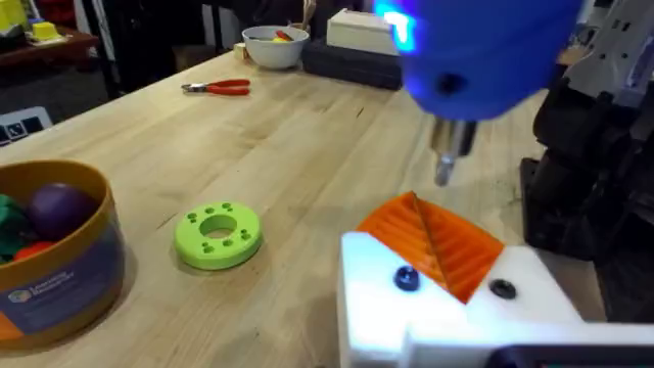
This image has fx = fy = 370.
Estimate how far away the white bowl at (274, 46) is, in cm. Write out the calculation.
Actual size ~ 12.5 cm
Opposite edges: (245, 47), (301, 47)
Size in pixels = 301 - 245 = 56 px
Distance from the camera = focal length * actual size / size in pixels = 370 * 12.5 / 56 = 82.6 cm
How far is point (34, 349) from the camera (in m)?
0.291
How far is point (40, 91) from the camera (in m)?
2.895
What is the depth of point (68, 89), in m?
2.966
